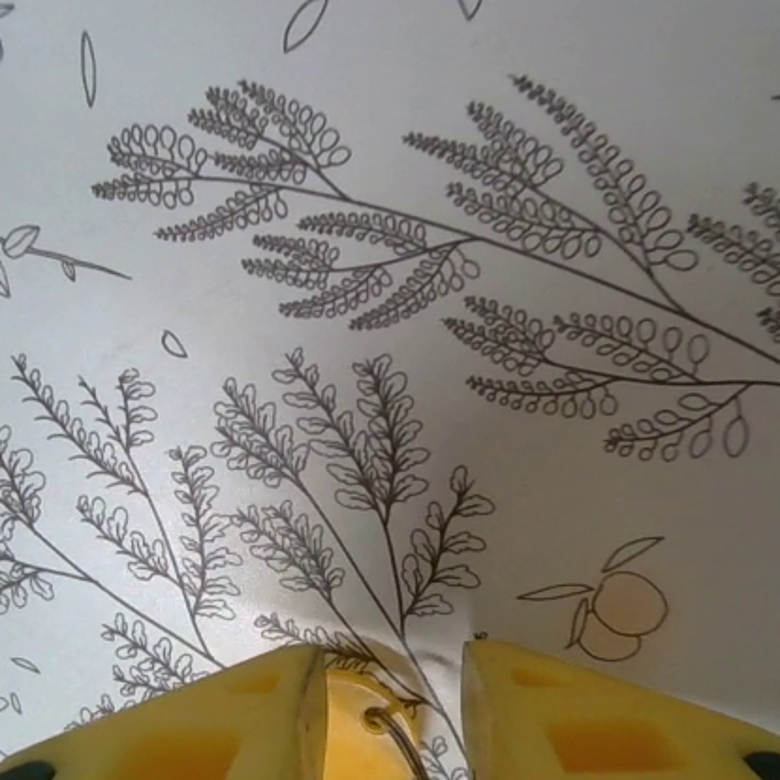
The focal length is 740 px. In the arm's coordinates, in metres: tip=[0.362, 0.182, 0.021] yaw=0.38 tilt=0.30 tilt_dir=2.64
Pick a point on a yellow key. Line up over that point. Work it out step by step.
Yellow key: pixel (365, 777)
Spot straight below the gripper: (406, 637)
Gap right in the picture ≈ -0.005 m
Gap up in the picture ≈ -0.021 m
Picture right, in the arm's axes = (cos(yaw), sin(yaw)) = (cos(0.38), sin(0.38)) = (0.929, 0.371)
Picture up, in the arm's axes = (-sin(yaw), cos(yaw)) = (-0.371, 0.929)
Move = gap right * picture right + gap up * picture up = -0.005 * (0.929, 0.371) + (-0.021) * (-0.371, 0.929) = (0.003, -0.021) m
Target = tip + move = (0.362, 0.182) + (0.003, -0.021) = (0.365, 0.161) m
Length of the move = sqrt(0.003^2 + (-0.021)^2) = 0.021 m
Lined up before moving (within 0.02 m)? 0.021 >= 0.02, so no
